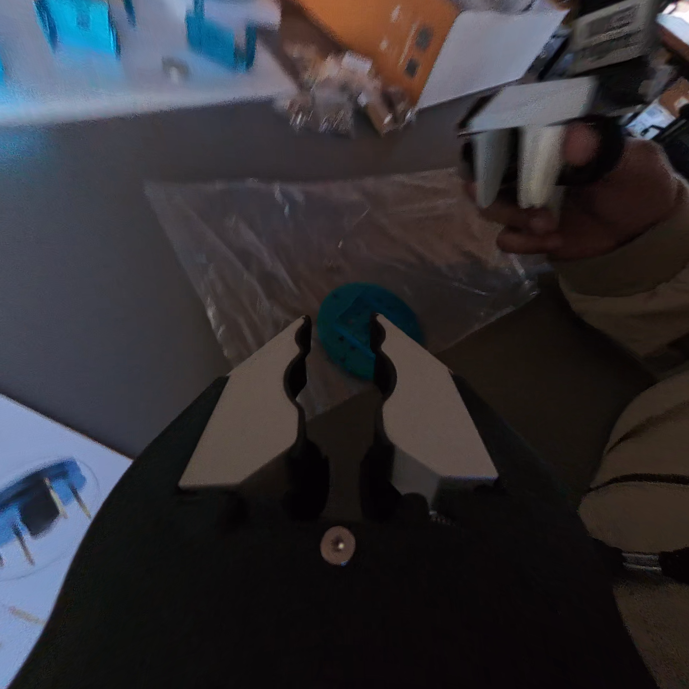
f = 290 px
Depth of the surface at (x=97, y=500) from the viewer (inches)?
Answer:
5.3 inches
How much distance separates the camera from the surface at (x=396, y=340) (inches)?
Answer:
4.4 inches
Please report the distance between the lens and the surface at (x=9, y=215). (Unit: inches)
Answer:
6.7 inches
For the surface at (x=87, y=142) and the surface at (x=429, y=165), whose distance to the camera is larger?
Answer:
the surface at (x=429, y=165)
